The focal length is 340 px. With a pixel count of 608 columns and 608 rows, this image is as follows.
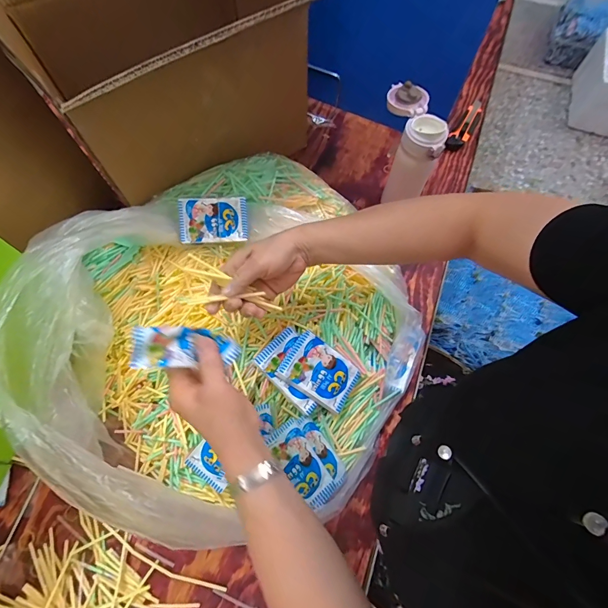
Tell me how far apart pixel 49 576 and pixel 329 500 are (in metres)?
0.375

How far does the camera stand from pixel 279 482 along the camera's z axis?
1.073 ft

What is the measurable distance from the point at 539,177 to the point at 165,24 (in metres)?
1.601

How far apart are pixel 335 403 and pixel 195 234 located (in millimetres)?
340

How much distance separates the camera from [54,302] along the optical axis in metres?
0.417

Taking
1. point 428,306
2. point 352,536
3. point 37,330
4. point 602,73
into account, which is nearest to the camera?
point 37,330

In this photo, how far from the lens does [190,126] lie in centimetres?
55.5

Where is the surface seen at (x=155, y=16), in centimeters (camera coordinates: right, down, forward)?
(-29.4, -57.1, 67.4)

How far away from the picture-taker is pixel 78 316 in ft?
1.544

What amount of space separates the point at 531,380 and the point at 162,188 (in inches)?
25.50

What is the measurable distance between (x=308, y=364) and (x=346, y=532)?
0.778 feet

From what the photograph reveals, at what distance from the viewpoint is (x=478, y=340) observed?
0.736 meters

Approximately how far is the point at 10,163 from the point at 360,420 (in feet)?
2.052

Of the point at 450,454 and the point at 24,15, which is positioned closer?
the point at 450,454

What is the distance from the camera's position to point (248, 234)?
553mm

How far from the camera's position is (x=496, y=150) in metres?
1.633

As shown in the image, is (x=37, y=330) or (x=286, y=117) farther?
(x=286, y=117)

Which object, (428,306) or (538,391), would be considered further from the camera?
(428,306)

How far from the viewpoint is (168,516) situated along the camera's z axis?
1.198 feet

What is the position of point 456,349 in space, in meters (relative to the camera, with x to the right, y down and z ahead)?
(0.323, 0.098, 0.731)

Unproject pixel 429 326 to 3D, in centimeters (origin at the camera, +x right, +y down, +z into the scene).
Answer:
(21.5, 3.9, 58.9)

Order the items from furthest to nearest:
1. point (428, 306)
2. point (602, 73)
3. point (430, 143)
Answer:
point (602, 73) → point (428, 306) → point (430, 143)

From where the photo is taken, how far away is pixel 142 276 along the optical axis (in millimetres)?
561
